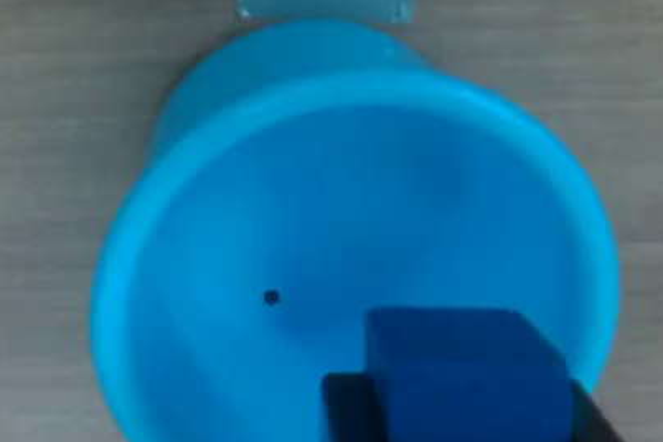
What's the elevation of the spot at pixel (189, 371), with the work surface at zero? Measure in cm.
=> 3.9
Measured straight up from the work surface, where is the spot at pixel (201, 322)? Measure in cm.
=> 1.6
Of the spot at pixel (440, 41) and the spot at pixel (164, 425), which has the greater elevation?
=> spot at pixel (164, 425)
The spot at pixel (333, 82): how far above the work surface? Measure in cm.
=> 7.7
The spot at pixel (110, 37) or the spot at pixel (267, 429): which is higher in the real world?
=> spot at pixel (267, 429)
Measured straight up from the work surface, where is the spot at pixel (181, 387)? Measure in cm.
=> 4.7
